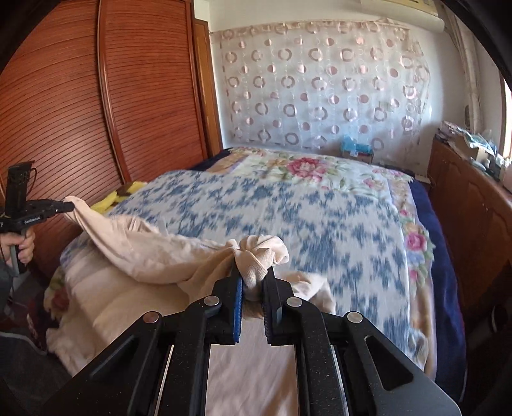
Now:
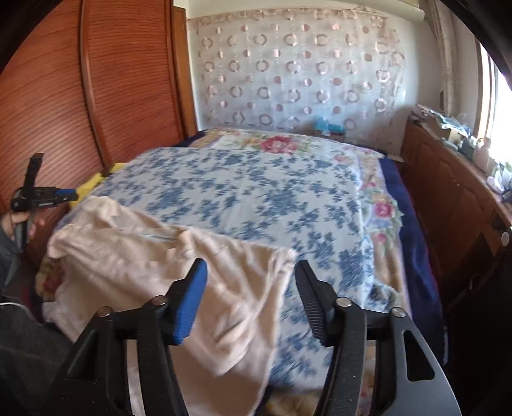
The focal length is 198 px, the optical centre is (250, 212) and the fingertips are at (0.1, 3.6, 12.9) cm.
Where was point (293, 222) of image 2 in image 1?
[334, 280]
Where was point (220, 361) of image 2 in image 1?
out of view
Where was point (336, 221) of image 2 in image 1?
[381, 280]
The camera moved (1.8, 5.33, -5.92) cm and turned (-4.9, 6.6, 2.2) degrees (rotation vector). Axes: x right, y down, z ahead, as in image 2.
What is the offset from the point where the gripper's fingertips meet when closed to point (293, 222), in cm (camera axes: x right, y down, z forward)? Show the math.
Same point in image 1: (334, 280)
Lens distortion: too large to triangulate
Depth by eye: about 31.2 cm
Right of the camera = (x - centre x) * depth / focal length = (293 - 250) * 31.2 / 198 = 6.8 cm
Down from the camera = (y - centre y) * depth / focal length = (222 - 212) * 31.2 / 198 = 1.6 cm
Offset = (right, down, depth) - fingertips = (6.8, 1.6, 31.2) - (0.1, 3.6, 12.9) = (6.7, -2.0, 18.3) cm
Between the fingers? no
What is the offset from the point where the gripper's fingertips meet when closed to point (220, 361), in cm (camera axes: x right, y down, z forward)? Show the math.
Same point in image 1: out of view, so can't triangulate
Depth by eye: about 15.1 cm
Right of the camera: about -3.0 cm
Down from the camera: about 14.5 cm
Offset = (right, down, depth) - fingertips = (-3.0, 14.5, 15.1) - (0.1, 3.6, 12.9) = (-3.1, 10.9, 2.2) cm
Between the fingers? no
